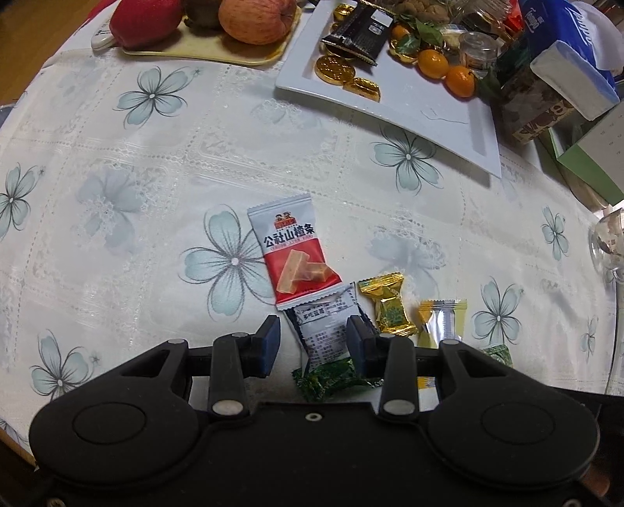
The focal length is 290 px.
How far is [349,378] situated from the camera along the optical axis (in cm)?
18.1

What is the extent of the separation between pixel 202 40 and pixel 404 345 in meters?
0.338

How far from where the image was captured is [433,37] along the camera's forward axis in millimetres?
259

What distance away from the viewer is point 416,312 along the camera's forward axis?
0.736 feet

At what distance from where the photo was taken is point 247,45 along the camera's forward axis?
245 mm

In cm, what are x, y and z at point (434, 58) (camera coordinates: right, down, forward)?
(14.3, -23.4, 26.8)

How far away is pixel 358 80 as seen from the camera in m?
0.242

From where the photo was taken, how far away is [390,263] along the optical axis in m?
0.229

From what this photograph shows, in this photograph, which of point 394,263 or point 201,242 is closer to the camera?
point 201,242

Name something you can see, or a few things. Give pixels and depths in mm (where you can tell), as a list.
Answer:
- glass (608, 242)
- green candy (326, 380): 178 mm
- red-and-white hawthorn packet (295, 254): 202 mm
- gold candy (388, 306): 202 mm
- yellow tray (203, 53): 231 mm
- white rectangular tray (421, 117): 270 mm

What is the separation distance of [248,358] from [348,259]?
13.5cm

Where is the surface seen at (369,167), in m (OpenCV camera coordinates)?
(0.047, -0.075, 0.243)

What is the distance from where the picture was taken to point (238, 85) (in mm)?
230

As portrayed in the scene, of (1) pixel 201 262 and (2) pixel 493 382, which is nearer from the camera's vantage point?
(2) pixel 493 382

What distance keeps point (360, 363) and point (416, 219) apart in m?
0.171

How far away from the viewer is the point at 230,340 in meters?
0.098

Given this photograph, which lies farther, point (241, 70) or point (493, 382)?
point (241, 70)

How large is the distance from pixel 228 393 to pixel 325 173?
0.648 feet
